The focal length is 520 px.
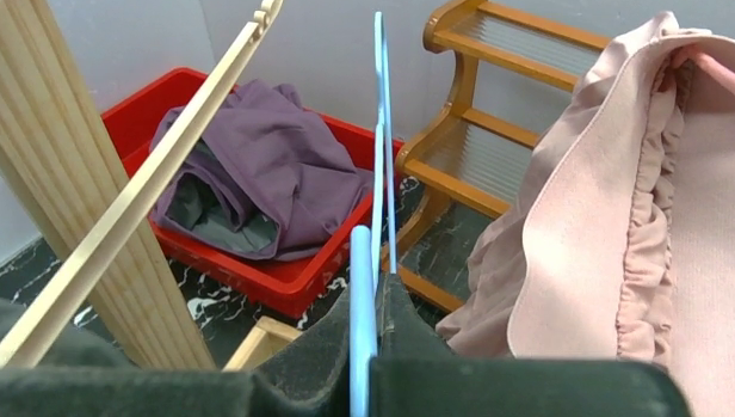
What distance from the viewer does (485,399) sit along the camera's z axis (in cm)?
3.2

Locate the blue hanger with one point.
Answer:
(381, 111)

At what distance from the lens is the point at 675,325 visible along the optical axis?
0.171 metres

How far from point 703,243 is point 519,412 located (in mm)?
190

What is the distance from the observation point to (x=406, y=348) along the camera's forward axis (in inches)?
3.46

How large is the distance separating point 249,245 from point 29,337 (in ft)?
1.547

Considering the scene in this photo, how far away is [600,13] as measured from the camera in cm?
54.7

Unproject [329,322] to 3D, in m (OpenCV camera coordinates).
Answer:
(-0.007, 0.023, 0.103)

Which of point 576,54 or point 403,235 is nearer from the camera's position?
point 576,54

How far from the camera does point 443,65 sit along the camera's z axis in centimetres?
69.4

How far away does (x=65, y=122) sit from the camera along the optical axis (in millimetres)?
237

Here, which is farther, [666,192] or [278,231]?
[278,231]

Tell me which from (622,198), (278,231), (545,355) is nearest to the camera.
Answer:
(545,355)

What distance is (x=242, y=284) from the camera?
24.10 inches

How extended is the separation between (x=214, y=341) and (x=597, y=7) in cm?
56.1

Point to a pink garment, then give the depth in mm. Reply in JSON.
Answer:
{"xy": [658, 194], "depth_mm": 188}

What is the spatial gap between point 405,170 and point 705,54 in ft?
1.285

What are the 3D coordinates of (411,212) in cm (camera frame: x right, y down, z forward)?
(6.2, 0.5, 72.9)

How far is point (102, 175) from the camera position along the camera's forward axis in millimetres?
264
